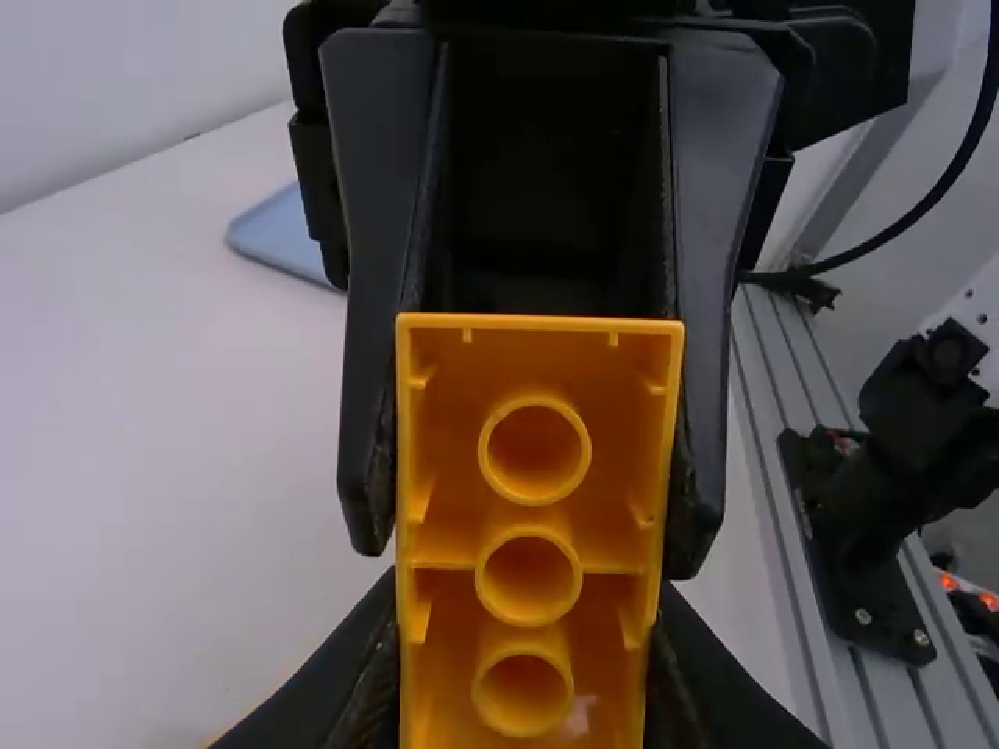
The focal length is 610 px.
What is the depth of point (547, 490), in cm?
7.1
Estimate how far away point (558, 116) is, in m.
0.110
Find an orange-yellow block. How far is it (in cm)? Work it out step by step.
Location: (539, 420)
Opposite edges: (398, 531), (664, 531)
Apparent size = 664 - 398 = 266 px
Actual size: about 3.1 cm
Depth = focal length * actual size / apparent size = 610 * 3.1 / 266 = 7.1 cm
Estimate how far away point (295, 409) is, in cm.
43.0
